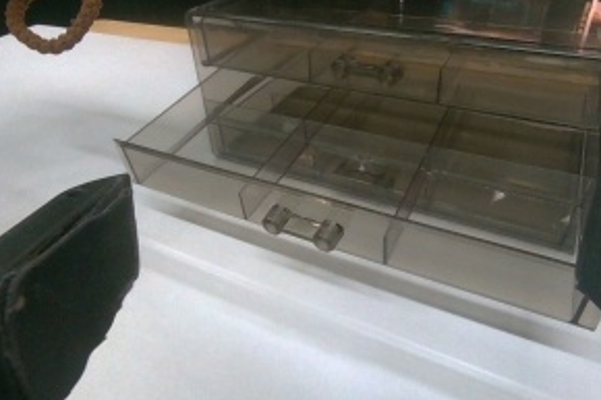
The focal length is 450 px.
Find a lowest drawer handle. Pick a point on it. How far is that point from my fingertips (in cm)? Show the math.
Where the fingertips would meet: pixel (345, 194), depth ≈ 11.2 cm
Lowest drawer handle: pixel (324, 233), depth ≈ 18.7 cm
Forward = object depth - fingertip depth = 18.7 - 11.2 = 7.5 cm
Right of the fingertips ≈ -0.3 cm
Down from the fingertips ≈ 2.1 cm
Straight-line distance = √(forward² + right² + down²) = √(7.5² + (-0.3)² + 2.1²) = 7.8 cm
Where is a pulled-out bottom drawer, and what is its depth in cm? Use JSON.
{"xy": [427, 187], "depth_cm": 25.1}
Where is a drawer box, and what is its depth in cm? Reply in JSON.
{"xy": [401, 123], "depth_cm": 23.9}
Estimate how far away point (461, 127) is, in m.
0.225
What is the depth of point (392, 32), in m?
0.217
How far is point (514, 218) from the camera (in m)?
0.235
